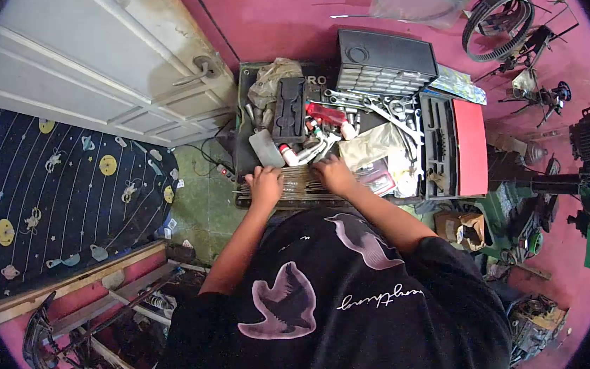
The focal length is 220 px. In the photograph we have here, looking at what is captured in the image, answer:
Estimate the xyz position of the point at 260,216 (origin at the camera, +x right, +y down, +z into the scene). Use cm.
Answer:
(-8.2, 7.6, 51.1)

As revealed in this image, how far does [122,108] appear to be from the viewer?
2.173 feet

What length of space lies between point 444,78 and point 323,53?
46.1 centimetres

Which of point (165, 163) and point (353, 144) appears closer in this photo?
point (353, 144)

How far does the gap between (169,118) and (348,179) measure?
95.4cm

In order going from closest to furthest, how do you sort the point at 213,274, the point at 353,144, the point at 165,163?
the point at 213,274
the point at 353,144
the point at 165,163

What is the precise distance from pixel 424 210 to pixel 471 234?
429 mm

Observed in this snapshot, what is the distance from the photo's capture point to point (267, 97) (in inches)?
26.28

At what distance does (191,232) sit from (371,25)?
167.7cm

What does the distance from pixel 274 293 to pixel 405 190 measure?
596 millimetres

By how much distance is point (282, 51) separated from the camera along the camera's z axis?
643 millimetres

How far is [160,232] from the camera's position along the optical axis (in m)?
1.527

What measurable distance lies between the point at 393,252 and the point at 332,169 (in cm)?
27.3

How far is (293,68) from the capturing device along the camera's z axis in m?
0.639

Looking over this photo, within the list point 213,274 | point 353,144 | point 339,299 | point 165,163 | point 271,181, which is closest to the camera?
point 339,299

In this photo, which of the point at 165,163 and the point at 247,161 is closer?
the point at 247,161

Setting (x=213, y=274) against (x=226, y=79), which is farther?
(x=226, y=79)

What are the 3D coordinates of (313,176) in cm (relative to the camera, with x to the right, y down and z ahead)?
(5.8, -2.4, 68.9)

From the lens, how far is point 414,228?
0.406m

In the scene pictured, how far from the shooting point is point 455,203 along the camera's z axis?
1367 mm

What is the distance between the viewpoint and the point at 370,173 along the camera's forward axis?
0.693 meters

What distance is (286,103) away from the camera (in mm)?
628

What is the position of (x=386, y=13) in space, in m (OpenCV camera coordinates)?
(0.197, -0.358, 0.322)
